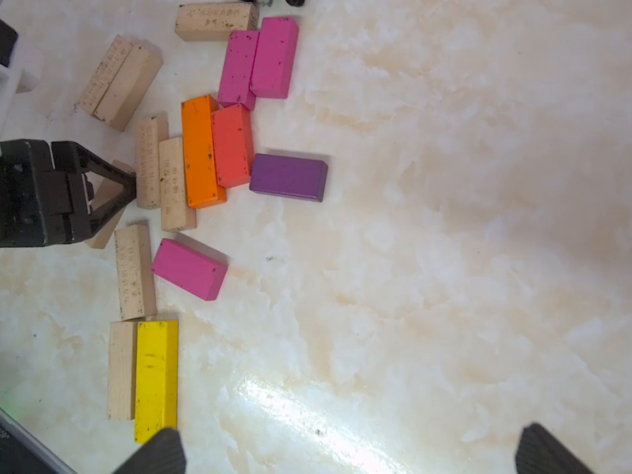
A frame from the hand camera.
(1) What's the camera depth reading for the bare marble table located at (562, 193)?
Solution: 240 millimetres
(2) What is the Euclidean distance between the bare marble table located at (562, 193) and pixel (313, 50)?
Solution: 222 millimetres
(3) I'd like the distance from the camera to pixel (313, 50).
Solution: 315 millimetres
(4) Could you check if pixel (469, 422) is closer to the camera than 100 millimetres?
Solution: No
